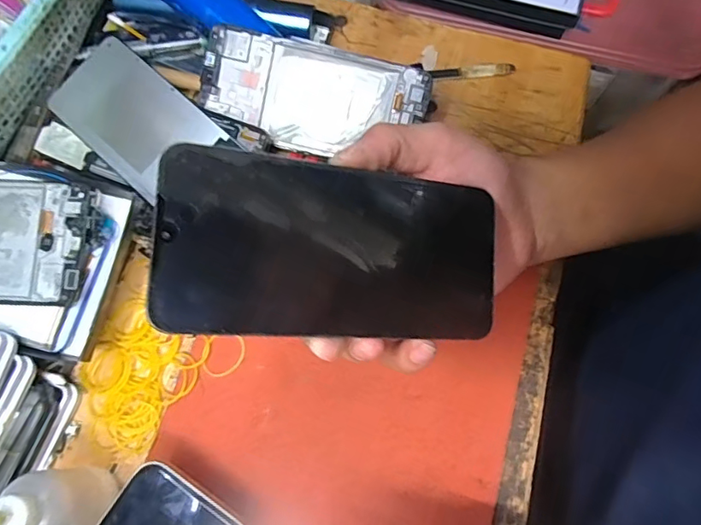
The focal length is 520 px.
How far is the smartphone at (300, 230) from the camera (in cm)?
22.8
